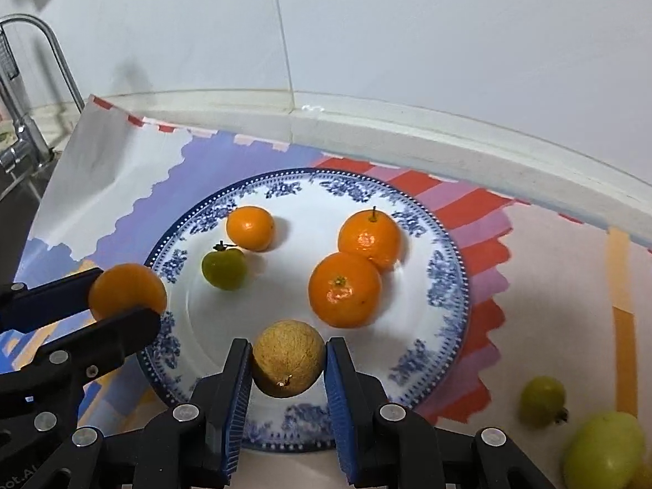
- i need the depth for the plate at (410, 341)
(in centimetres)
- 17.6 centimetres
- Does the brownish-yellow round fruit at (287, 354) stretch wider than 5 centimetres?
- no
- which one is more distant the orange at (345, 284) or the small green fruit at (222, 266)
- the small green fruit
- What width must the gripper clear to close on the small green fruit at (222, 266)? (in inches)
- 1.2 inches
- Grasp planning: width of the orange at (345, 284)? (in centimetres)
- 3.9 centimetres
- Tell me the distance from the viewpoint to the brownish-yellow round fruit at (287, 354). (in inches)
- 4.3 inches
